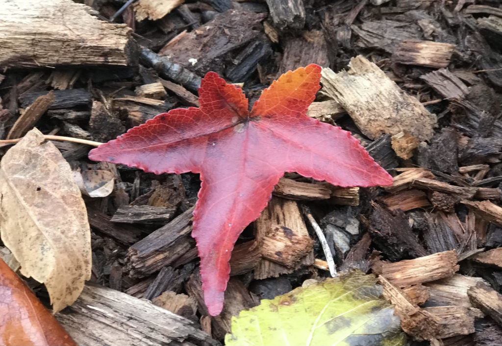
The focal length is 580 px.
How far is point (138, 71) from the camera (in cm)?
24.9
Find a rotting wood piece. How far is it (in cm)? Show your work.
Position in the image: (377, 101)
Opposite edges: (322, 69), (432, 134)
Span in the image = sqrt((432 - 322)^2 + (134 - 69)^2) = 128 px
Physical span ≈ 5.3 cm
Depth = focal length * physical span / span in the image = 580 * 5.3 / 128 = 24.0 cm
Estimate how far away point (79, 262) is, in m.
0.186
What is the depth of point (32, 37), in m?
0.225
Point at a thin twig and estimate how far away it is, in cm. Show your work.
Position in the image: (322, 242)
Opposite edges: (306, 205), (336, 276)
Span in the image = sqrt((336 - 306)^2 + (276 - 205)^2) = 77 px
Physical span ≈ 2.9 cm
Depth = focal length * physical span / span in the image = 580 * 2.9 / 77 = 21.8 cm
